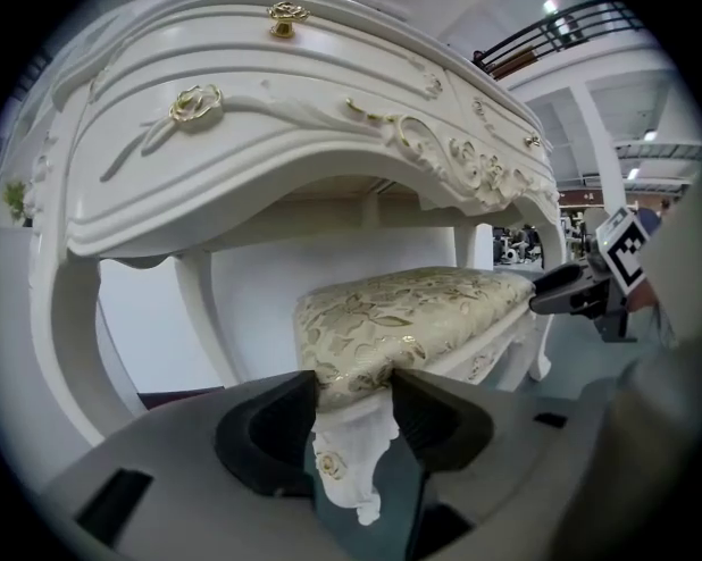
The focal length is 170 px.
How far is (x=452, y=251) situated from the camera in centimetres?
69.6

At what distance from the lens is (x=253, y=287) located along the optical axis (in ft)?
1.519

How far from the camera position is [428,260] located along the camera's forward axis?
2.163 feet

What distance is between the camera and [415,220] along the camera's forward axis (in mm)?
491

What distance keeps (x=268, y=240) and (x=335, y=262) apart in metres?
0.219

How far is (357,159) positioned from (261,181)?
62mm

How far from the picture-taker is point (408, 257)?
2.044 feet

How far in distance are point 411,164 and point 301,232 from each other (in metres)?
0.338

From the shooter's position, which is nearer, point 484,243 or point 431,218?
point 431,218

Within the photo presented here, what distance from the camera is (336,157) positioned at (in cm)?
9.1

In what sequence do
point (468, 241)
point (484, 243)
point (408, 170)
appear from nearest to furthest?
1. point (408, 170)
2. point (468, 241)
3. point (484, 243)

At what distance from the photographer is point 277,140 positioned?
0.224 feet

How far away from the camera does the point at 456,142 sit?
0.391 feet

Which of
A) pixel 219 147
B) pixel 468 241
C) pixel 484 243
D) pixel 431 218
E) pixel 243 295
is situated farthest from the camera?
pixel 484 243

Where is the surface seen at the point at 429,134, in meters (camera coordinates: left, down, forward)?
(-0.064, -0.120, 0.107)

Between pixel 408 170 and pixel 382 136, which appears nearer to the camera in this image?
pixel 382 136

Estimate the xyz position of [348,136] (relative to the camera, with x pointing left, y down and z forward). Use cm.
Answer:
(0.2, -8.7, 8.5)

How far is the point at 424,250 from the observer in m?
0.643

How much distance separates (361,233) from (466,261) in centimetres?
44.2

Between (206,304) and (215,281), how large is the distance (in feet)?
0.328

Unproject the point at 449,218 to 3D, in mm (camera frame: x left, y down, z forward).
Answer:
(-346, -220, 536)

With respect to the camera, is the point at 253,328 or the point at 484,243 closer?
the point at 253,328

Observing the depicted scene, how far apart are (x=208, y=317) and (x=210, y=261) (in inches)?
5.54
